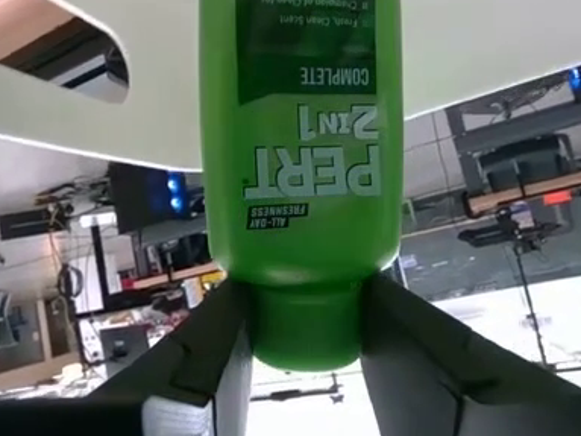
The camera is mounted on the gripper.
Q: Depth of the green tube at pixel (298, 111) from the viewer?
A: It's roughly 0.094 m from the lens.
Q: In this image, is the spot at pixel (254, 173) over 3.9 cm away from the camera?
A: Yes
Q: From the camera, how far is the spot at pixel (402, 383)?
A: Somewhere near 0.078 m.
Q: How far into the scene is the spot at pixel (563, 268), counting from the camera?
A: The spot at pixel (563, 268) sits about 3.460 m away.
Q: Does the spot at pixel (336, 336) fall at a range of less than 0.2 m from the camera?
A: Yes
